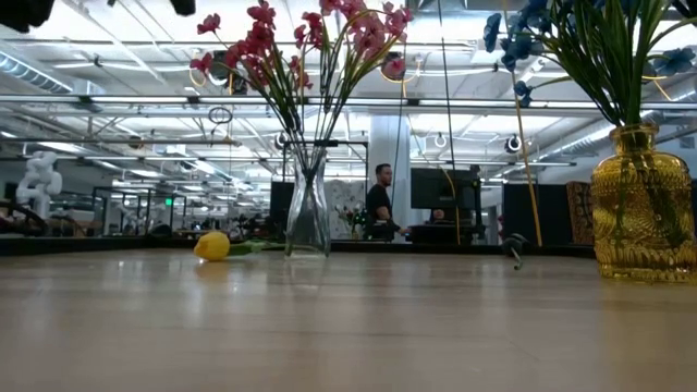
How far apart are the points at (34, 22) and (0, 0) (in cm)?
3.7
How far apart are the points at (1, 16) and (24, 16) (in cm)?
1.7
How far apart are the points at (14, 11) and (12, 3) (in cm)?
0.7
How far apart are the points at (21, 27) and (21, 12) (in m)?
0.019
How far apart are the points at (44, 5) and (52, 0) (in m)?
0.018
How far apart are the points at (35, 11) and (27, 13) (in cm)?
0.7
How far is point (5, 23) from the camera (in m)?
0.355
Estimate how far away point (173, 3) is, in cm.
37.7
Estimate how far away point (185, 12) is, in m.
0.385
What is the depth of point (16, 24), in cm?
35.8
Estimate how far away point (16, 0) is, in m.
0.345
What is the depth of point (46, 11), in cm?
37.4
